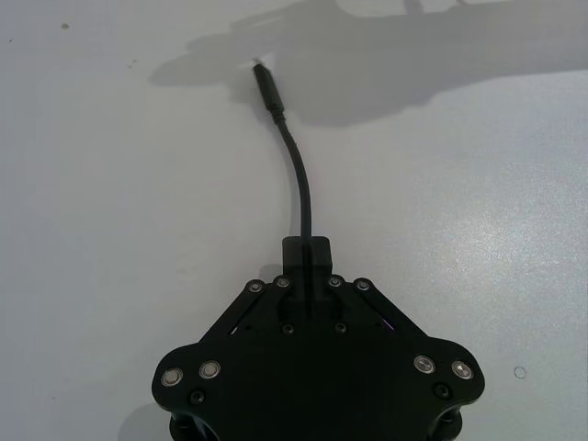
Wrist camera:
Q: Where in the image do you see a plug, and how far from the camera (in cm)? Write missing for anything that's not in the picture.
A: (x=265, y=79), 21.9 cm
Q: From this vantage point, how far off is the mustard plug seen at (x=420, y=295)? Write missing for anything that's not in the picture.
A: missing
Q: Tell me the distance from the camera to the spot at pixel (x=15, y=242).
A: Estimated at 21.0 cm.
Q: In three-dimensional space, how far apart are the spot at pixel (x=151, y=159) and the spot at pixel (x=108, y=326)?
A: 9.8 cm
